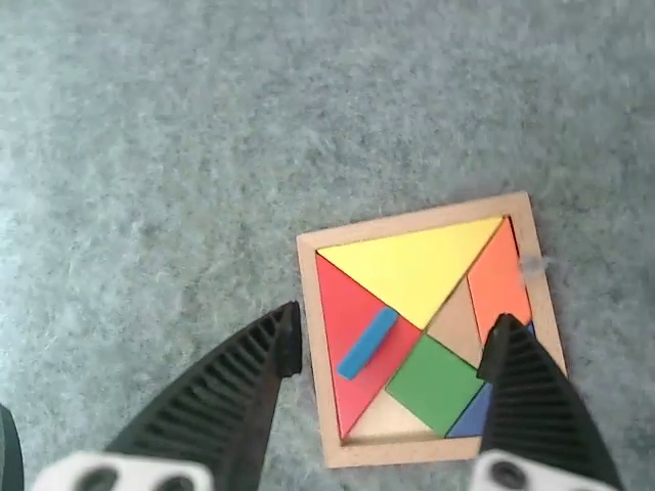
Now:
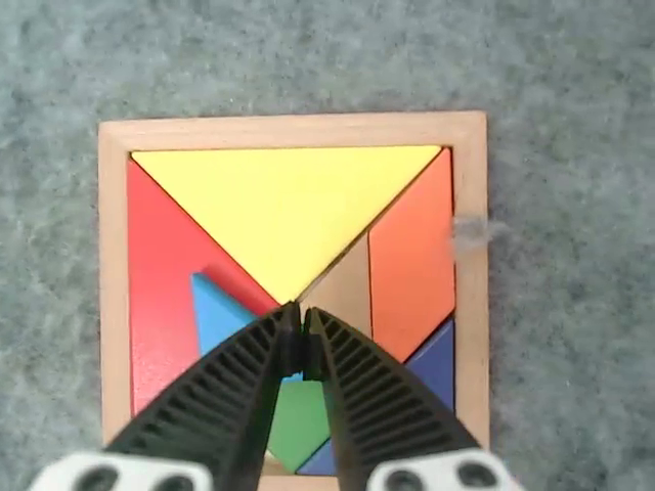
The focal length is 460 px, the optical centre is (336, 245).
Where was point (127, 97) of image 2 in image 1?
[305, 218]
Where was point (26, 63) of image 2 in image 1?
[244, 208]
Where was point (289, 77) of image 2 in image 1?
[400, 189]
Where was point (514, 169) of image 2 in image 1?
[554, 222]
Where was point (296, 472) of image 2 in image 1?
[445, 436]
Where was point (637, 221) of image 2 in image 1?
[647, 242]
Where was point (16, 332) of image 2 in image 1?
hidden
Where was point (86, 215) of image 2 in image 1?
[290, 290]
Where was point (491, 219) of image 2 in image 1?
[544, 256]
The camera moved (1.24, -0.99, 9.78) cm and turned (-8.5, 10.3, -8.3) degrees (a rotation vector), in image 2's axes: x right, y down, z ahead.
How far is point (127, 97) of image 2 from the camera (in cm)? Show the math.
Match in image 1: (305, 218)
Lens distortion: small
With the camera's turn undone = (305, 218) rotated by (8.5, -10.3, 8.3) degrees = (228, 136)
Shift in x = 228 - 127 = 101 px
Pixels from centre = 228 - 336 = -108 px
Depth = (focal length × move right - pixels from centre × move ahead) / shift = (460 × 1.24 - (-108) × 9.78) / 101 = (570.4 - (-1056.24)) / 101 = 1626.64 / 101 = 16.1 cm
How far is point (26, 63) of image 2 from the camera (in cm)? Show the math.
Match in image 1: (244, 208)
Lens distortion: small
With the camera's turn undone = (244, 208) rotated by (8.5, -10.3, 8.3) degrees = (162, 114)
Shift in x = 162 - 26 = 136 px
Pixels from centre = 162 - 336 = -174 px
Depth = (focal length × move right - pixels from centre × move ahead) / shift = (460 × 1.24 - (-174) × 9.78) / 136 = (570.4 - (-1701.72)) / 136 = 2272.12 / 136 = 16.7 cm
